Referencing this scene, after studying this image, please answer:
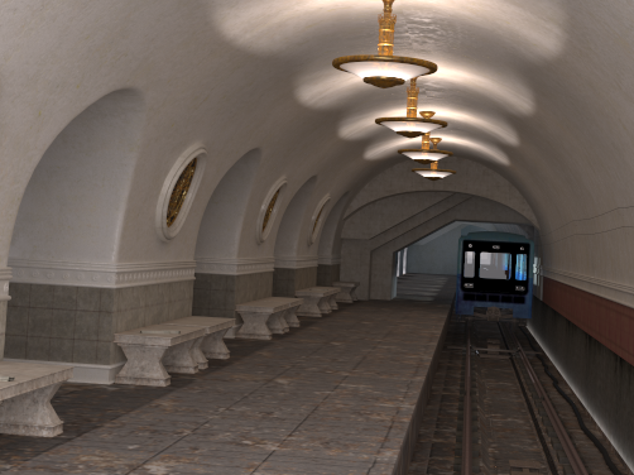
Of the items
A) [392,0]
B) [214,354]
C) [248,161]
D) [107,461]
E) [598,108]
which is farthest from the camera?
[248,161]

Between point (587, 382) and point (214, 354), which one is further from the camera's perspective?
point (587, 382)

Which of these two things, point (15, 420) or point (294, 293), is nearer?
point (15, 420)

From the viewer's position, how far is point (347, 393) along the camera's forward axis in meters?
11.8

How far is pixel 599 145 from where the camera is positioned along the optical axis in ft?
42.5

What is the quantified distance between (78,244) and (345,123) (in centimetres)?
837

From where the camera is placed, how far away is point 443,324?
23.3 metres

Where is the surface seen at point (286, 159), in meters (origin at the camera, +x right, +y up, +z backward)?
(-0.51, 1.28, -18.32)

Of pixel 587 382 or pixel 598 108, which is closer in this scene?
pixel 598 108

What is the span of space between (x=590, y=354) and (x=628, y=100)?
965 centimetres

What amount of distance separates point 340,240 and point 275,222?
10.7m

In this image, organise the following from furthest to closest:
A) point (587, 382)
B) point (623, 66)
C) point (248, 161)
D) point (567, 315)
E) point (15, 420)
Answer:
point (567, 315) → point (587, 382) → point (248, 161) → point (623, 66) → point (15, 420)

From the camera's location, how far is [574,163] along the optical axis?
1598 cm

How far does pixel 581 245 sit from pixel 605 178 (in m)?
5.67

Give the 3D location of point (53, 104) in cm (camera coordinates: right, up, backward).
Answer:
(-205, 104, -874)

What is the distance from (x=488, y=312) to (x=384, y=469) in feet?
79.7

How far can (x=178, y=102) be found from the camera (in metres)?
11.5

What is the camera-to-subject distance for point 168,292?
44.9 feet

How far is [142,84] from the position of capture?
1018 centimetres

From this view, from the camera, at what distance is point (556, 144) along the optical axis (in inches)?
641

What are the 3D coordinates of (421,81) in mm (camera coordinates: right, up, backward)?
(1546, 2313, -16470)

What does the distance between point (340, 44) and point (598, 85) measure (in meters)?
3.54

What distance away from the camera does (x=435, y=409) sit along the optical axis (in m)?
18.1
